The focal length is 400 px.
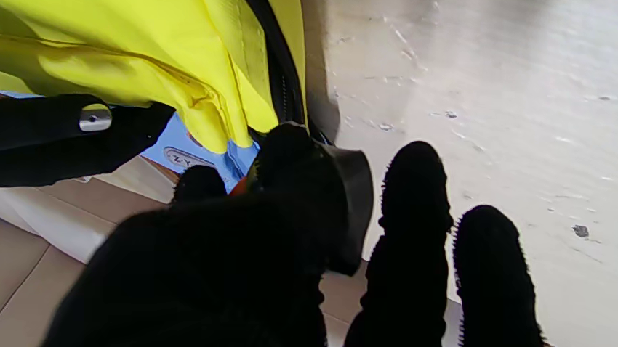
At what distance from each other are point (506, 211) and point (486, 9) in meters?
0.163

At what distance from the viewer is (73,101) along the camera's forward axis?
195 millimetres

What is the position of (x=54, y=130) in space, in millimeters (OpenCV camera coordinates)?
(-126, -21, 192)

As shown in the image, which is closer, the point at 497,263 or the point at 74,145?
the point at 497,263

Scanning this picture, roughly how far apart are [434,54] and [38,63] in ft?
0.723

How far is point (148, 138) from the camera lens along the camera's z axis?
0.248 metres

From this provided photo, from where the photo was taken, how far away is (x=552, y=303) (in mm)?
368

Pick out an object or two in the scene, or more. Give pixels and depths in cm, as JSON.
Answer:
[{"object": "black zipper", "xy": [259, 10], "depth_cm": 14.4}]

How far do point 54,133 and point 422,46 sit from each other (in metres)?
0.182

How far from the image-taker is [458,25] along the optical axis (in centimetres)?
16.0

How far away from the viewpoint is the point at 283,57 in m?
0.168

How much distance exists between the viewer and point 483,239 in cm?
11.3

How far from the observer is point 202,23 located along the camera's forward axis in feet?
0.581

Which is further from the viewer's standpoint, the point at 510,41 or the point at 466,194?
the point at 466,194

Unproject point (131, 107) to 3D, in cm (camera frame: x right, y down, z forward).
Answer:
(-11.0, -4.1, 24.3)

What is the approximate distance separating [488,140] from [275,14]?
0.133 m

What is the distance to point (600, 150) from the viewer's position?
0.182 meters

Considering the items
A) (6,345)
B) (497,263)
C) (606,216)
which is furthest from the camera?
(6,345)
